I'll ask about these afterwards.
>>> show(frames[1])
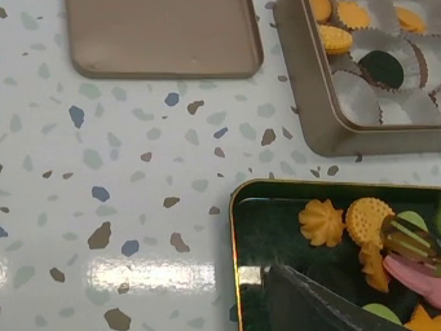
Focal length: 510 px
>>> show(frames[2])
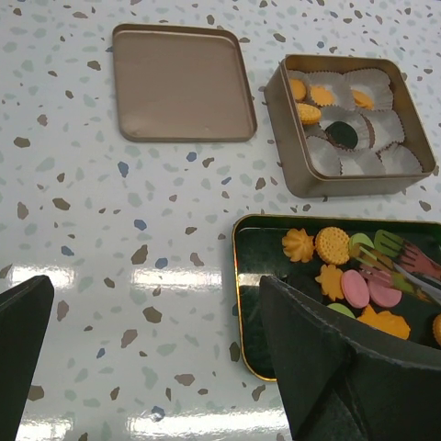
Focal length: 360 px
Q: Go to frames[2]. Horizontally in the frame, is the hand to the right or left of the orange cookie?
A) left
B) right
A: A) left
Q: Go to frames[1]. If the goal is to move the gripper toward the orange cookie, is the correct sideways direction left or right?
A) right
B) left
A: A) right
